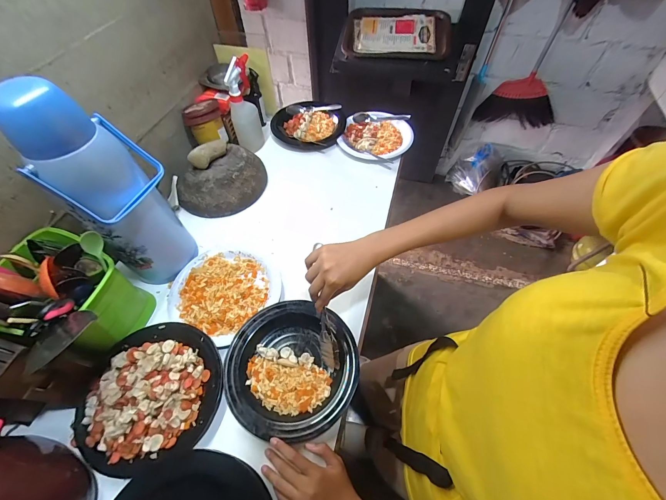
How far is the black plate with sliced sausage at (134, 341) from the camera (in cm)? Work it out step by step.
Edges: (136, 330), (136, 473)
Real span ≈ 23.5 cm
Apparent span = 473 − 330 = 143 px
Focal length ≈ 290 px
Distance from the camera = focal length × real span ÷ apparent span = 290 × 23.5 ÷ 143 = 47.7 cm
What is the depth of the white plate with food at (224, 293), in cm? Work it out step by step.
Edges: (184, 322), (260, 256)
Real span ≈ 20.7 cm
Apparent span = √((260 − 184)² + (322 − 256)²) = 101 px
Distance from the camera = focal length × real span ÷ apparent span = 290 × 20.7 ÷ 101 = 59.4 cm
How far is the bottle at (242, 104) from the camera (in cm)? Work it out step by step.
Edges: (233, 56), (255, 152)
Real span ≈ 26.8 cm
Apparent span = √((255 − 233)² + (152 − 56)²) = 98 px
Distance from the camera = focal length × real span ÷ apparent span = 290 × 26.8 ÷ 98 = 79.3 cm
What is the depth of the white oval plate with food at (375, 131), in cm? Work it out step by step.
Edges: (340, 136), (411, 145)
Real span ≈ 21.5 cm
Apparent span = √((411 − 340)² + (145 − 136)²) = 72 px
Distance from the camera = focal length × real span ÷ apparent span = 290 × 21.5 ÷ 72 = 86.6 cm
